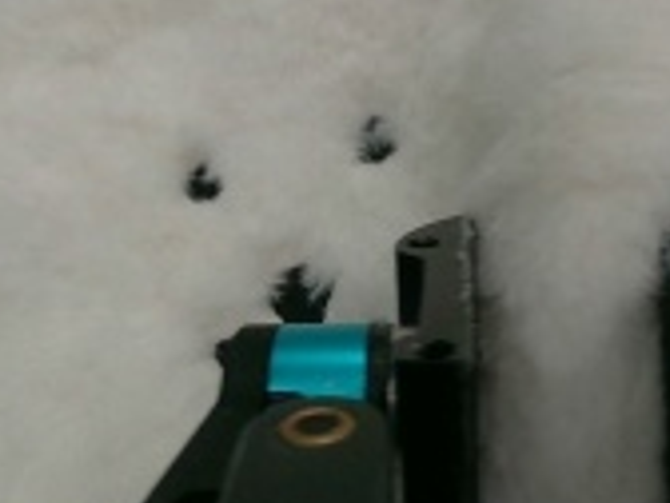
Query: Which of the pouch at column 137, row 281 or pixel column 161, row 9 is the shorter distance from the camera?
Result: pouch at column 137, row 281
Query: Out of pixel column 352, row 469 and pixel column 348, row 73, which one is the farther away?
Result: pixel column 348, row 73
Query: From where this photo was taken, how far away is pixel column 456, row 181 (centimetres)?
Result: 13.6
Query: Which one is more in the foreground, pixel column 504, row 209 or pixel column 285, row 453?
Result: pixel column 285, row 453
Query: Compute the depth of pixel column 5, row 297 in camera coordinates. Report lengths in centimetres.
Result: 15.6
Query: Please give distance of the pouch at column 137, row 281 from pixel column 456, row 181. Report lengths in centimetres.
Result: 5.5
